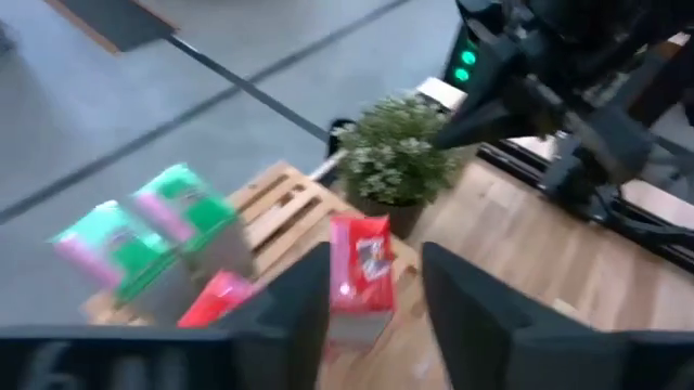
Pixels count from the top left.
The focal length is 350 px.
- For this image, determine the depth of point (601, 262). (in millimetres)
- The distance between the lens and point (601, 262) is 602 millimetres.
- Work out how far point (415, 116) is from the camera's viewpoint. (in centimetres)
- Point (415, 116) lies at roughly 44.1 centimetres from the camera.
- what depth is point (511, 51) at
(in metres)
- The distance from the camera to point (511, 51) is 0.239 metres.
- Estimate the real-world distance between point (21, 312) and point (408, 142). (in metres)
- Between point (21, 312) and point (408, 142), the distance is 1.521 metres.
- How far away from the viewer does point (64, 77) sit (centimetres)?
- From where the picture was taken, point (64, 77) is about 201.9 centimetres away.
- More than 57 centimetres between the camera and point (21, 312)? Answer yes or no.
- Yes.
